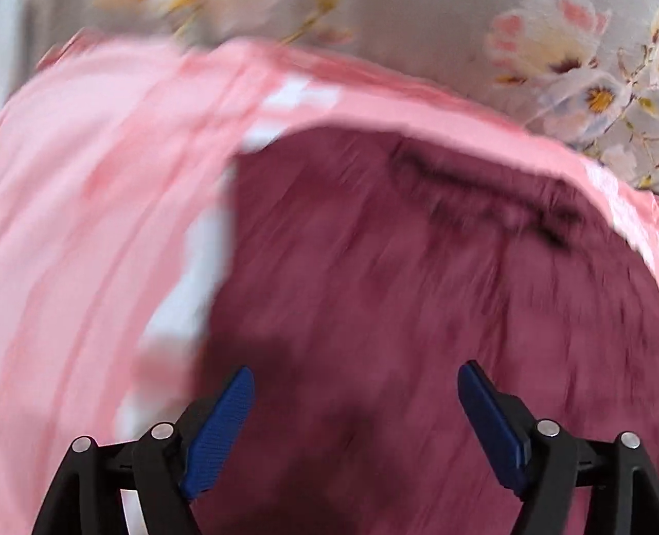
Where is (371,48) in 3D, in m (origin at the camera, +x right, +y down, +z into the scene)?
(0.053, -0.312, 0.368)

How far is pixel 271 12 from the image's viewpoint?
1.065 feet

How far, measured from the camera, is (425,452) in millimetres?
147

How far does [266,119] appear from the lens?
0.33 metres

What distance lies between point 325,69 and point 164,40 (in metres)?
0.25

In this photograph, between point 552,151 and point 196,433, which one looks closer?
point 196,433

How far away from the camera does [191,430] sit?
0.07 m

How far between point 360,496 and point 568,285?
25.9 centimetres

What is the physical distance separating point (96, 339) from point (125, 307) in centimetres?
3.2

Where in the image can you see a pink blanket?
[71,254]

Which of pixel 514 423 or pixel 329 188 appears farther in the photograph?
pixel 329 188

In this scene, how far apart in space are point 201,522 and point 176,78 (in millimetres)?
415

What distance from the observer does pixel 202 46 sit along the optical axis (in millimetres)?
361

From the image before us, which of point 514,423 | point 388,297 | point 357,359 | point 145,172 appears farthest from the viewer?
point 145,172

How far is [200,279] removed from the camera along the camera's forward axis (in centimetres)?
21.0

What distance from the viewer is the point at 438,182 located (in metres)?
0.28

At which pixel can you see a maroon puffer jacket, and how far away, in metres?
[406, 305], 0.208 metres

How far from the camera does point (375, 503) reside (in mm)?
128

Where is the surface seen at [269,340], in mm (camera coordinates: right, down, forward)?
(-36, 42, 180)
